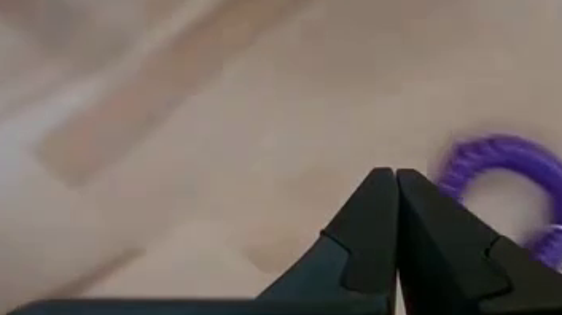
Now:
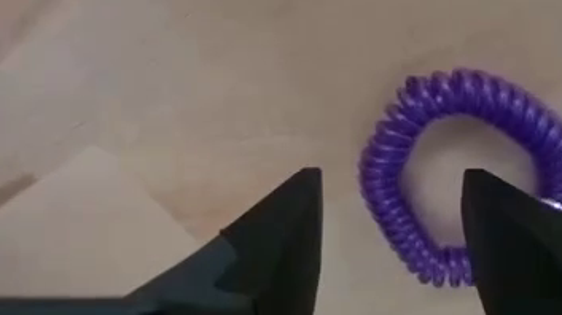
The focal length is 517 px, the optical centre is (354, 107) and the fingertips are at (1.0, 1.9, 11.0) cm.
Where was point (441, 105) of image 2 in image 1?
[486, 164]
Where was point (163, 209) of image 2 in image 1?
[251, 264]
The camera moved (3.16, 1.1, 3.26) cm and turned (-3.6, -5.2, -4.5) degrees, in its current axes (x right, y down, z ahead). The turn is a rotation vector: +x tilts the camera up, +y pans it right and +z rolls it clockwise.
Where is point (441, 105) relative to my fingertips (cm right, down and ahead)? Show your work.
Match in image 1: (486, 164)
Lens distortion: small
Corrected for the turn = (486, 164) rotated by (3.6, 5.2, 4.5) degrees = (533, 145)
Parallax in x = 533 - 441 = 92 px
Pixels from centre = 533 - 354 = 179 px
Depth = (focal length * move right - pixels from centre * move ahead) / parallax = (517 * 3.16 - 179 * 3.26) / 92 = (1633.72 - 583.54) / 92 = 1050.18 / 92 = 11.4 cm
Right of the camera = (x - centre x) * depth / focal length = (441 - 354) * 11.4 / 517 = 1.9 cm
Down from the camera = (y - centre y) * depth / focal length = (105 - 107) * 11.4 / 517 = 0.0 cm
From the fingertips = (right, down, depth) - fingertips = (1.9, 0.0, 11.4) - (1.0, 1.9, 11.0) = (0.9, -1.9, 0.4) cm
Would closing now pinch that exact spot? maybe
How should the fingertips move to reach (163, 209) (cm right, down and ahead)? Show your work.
Match in image 1: (251, 264)
Lens distortion: small
Corrected for the turn = (251, 264) rotated by (3.6, 5.2, 4.5) degrees = (290, 221)
Parallax in x = 290 - 163 = 127 px
Pixels from centre = 290 - 354 = -64 px
Depth = (focal length * move right - pixels from centre * move ahead) / parallax = (517 * 3.16 - (-64) * 3.26) / 127 = (1633.72 - (-208.64)) / 127 = 1842.36 / 127 = 14.5 cm
Right of the camera = (x - centre x) * depth / focal length = (163 - 354) * 14.5 / 517 = -5.4 cm
Down from the camera = (y - centre y) * depth / focal length = (209 - 107) * 14.5 / 517 = 2.9 cm
From the fingertips = (right, down, depth) - fingertips = (-5.4, 2.9, 14.5) - (1.0, 1.9, 11.0) = (-6.4, 1.0, 3.5) cm
Would closing now pinch that exact spot? no
